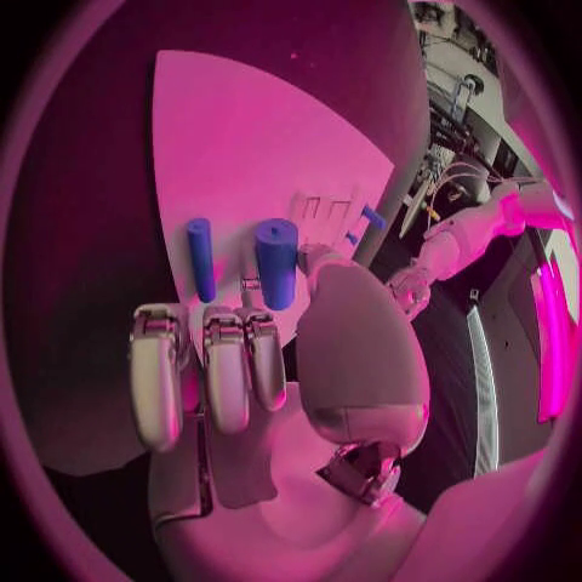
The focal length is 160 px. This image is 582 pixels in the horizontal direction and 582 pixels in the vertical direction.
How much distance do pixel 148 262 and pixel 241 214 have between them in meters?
0.070

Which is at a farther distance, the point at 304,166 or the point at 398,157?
the point at 398,157

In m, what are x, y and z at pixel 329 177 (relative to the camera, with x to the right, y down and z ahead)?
(0.045, -0.097, 0.155)

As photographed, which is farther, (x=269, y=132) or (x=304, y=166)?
(x=304, y=166)

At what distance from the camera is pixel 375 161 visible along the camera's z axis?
20.3cm

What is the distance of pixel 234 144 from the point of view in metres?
0.079

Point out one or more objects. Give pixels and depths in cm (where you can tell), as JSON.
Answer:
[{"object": "thin blue peg", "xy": [199, 256], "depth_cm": 8.8}, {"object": "fat blue peg", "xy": [277, 261]}]

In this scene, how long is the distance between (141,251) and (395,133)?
0.370 metres

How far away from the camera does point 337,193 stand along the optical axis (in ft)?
0.598

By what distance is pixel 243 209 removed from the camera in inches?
4.39

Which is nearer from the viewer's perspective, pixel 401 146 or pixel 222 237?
pixel 222 237

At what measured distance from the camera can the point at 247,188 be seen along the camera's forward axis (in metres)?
0.104

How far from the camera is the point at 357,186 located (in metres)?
0.203

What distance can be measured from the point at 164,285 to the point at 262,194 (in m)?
0.090

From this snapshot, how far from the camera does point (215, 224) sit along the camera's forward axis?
0.335 feet

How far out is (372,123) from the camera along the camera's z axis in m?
0.148

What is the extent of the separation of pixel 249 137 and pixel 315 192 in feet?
0.296

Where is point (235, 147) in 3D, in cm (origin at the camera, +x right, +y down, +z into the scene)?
(-3.1, -6.9, 8.1)
